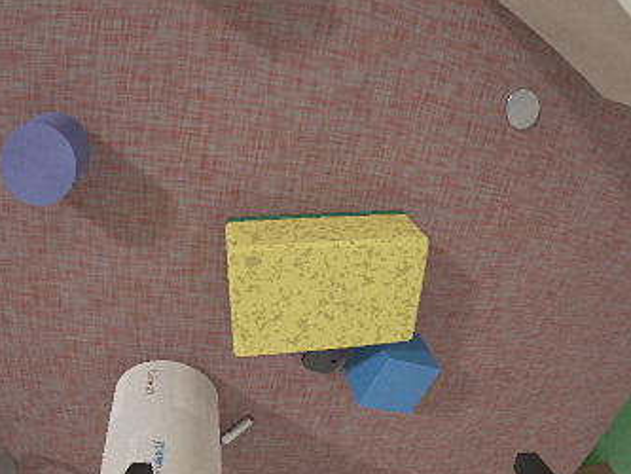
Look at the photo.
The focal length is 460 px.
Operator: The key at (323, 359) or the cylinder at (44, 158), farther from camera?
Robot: The key.
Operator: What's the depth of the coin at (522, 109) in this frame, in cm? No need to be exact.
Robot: 26 centimeters.
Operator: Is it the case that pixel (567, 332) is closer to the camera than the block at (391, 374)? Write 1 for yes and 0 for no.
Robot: 0
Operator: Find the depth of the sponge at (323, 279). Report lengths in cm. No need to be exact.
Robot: 24 centimeters.
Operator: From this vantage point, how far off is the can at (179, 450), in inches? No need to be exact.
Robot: 9 inches.
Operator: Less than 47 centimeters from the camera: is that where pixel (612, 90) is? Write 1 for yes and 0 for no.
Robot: 1
